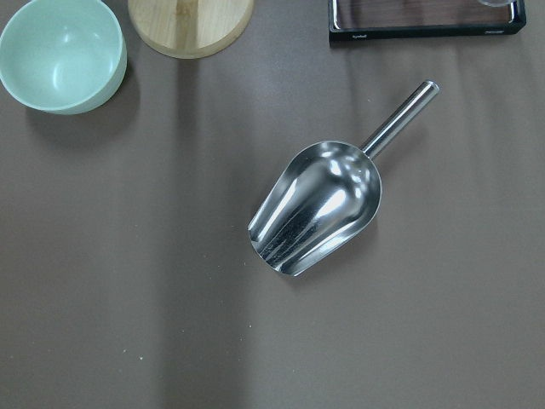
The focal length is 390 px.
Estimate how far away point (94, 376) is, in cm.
40.6
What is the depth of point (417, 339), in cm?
39.2
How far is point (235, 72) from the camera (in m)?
0.447
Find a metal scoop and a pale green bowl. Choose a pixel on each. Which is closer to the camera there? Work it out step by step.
Metal scoop: at (324, 199), depth ≈ 39.5 cm
Pale green bowl: at (63, 50), depth ≈ 44.9 cm
Comparison: 39.5 < 44.9
Closer: metal scoop
